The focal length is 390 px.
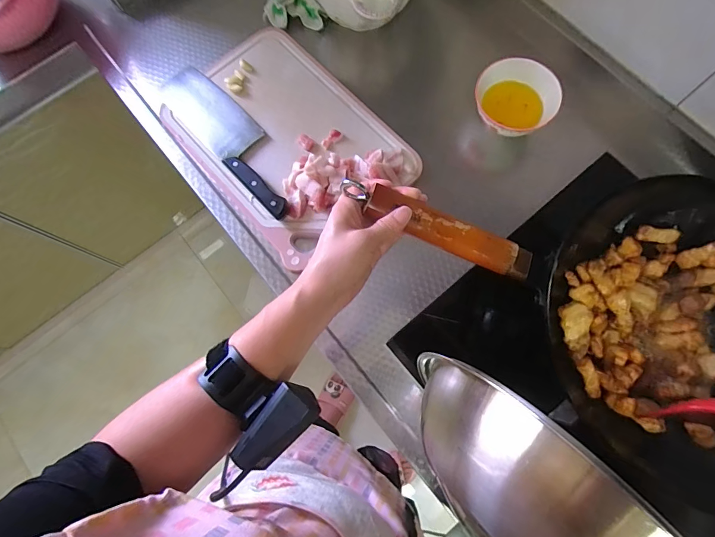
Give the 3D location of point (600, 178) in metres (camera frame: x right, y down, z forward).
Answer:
(0.350, -0.129, 0.561)

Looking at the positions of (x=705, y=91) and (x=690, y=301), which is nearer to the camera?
(x=690, y=301)

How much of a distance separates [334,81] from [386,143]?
0.481 ft

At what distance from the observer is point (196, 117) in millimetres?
593

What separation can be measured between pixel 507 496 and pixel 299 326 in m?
0.20

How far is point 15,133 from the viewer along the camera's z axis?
719 mm

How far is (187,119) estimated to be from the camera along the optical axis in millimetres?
597

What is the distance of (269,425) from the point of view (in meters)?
0.29

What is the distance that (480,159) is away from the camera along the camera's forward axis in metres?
0.63

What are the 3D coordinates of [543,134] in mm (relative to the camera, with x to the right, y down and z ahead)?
(288, -208, 605)

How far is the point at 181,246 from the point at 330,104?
1.01m

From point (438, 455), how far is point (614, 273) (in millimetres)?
282

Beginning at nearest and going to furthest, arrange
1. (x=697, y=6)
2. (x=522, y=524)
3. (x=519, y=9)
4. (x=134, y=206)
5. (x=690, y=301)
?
(x=522, y=524)
(x=690, y=301)
(x=697, y=6)
(x=519, y=9)
(x=134, y=206)

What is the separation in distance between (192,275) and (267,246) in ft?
3.08

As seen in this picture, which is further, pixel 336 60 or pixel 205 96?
pixel 336 60

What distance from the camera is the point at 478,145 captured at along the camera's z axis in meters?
0.64

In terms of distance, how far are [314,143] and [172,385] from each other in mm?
404

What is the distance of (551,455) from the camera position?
0.903 ft

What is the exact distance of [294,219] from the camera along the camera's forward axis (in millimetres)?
560

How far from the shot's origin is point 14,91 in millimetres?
677

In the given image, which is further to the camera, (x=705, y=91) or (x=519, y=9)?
(x=519, y=9)

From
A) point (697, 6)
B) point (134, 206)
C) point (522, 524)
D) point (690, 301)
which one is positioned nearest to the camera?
point (522, 524)

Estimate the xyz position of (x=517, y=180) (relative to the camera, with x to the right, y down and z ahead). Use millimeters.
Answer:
(242, -134, 594)
